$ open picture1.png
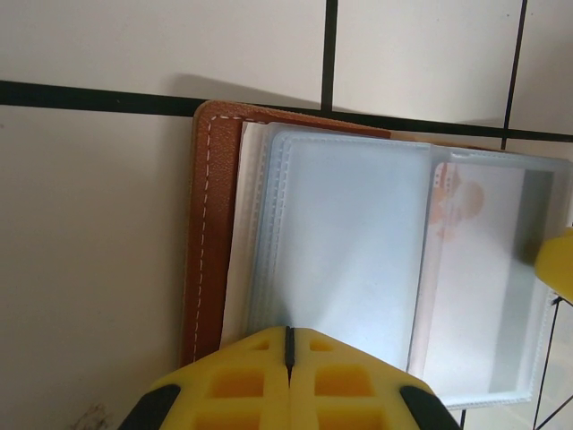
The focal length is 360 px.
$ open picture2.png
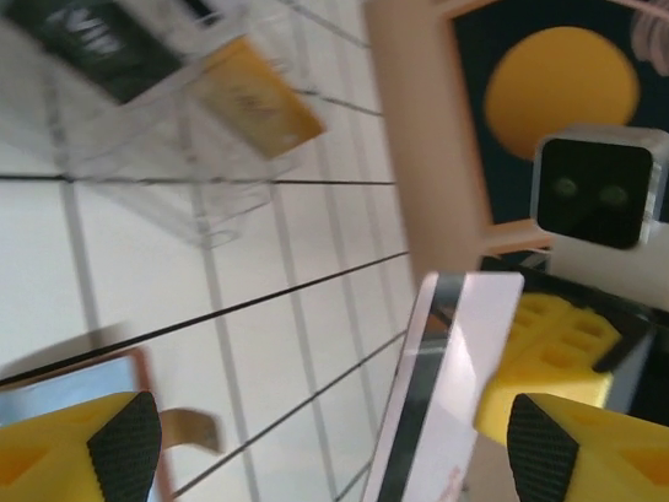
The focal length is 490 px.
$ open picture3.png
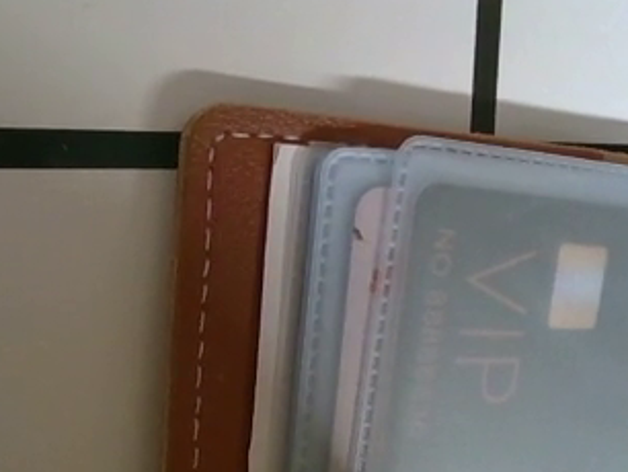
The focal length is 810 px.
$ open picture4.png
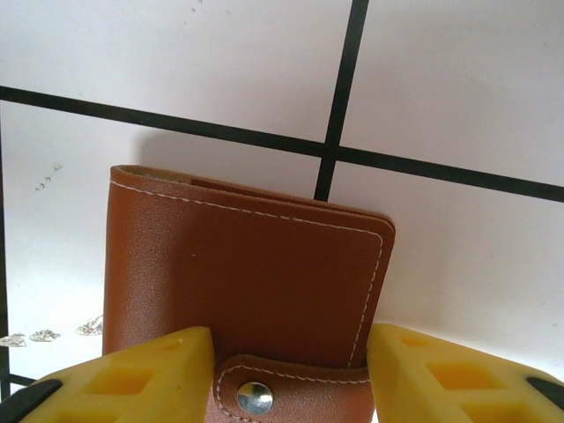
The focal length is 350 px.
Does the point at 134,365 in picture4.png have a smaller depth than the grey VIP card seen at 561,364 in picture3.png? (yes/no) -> yes
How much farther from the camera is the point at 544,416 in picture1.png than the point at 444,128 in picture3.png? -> 15.0 centimeters
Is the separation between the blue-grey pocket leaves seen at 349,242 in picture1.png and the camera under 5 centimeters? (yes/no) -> no
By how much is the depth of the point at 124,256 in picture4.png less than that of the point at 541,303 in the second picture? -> 9.3 centimeters
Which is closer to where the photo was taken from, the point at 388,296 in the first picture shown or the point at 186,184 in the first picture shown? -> the point at 186,184 in the first picture shown
